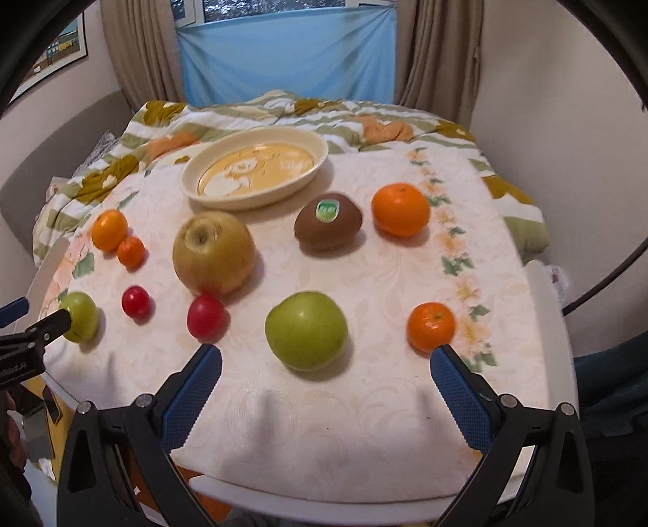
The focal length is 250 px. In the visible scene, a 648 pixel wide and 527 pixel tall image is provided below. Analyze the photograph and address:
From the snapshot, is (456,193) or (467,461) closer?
(467,461)

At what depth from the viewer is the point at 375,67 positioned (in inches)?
41.30

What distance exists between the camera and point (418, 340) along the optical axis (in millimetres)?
162

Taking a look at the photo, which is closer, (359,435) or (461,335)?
(359,435)

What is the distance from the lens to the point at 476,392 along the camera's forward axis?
2.73 inches

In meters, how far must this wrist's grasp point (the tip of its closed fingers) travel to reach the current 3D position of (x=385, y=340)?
0.07

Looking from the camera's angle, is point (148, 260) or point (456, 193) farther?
point (456, 193)

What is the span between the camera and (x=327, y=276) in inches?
8.48

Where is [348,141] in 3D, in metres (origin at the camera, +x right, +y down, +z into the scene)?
(0.070, -0.412, 0.678)

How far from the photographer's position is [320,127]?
2.661 ft

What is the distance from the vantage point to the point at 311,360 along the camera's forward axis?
14.2cm

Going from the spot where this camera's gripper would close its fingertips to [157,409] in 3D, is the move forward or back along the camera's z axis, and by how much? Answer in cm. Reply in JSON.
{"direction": "back", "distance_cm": 7.0}

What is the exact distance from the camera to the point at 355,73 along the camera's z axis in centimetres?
108.9

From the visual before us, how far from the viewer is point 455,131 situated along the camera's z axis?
2.726ft

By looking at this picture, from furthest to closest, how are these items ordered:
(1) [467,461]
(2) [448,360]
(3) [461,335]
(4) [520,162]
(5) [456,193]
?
(4) [520,162], (5) [456,193], (3) [461,335], (1) [467,461], (2) [448,360]

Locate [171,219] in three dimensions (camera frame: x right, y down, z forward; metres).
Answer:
(-0.197, -0.073, 0.270)

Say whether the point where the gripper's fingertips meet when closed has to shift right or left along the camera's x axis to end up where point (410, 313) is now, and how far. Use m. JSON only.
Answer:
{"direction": "right", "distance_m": 0.062}

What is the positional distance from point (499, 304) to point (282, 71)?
1593 millimetres

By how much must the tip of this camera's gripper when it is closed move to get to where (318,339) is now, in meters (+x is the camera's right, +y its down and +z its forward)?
(-0.005, -0.001, 0.010)

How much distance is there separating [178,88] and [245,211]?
4.986 feet

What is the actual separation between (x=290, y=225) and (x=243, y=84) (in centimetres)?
152.7

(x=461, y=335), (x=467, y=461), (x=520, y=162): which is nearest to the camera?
(x=467, y=461)

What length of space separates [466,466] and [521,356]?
0.10m

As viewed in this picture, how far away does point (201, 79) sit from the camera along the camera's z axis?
3.512 feet

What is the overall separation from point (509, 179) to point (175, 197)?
1.11 meters

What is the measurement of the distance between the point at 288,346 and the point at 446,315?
10.9cm

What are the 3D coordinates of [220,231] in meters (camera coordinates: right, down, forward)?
(-0.078, -0.034, 0.172)
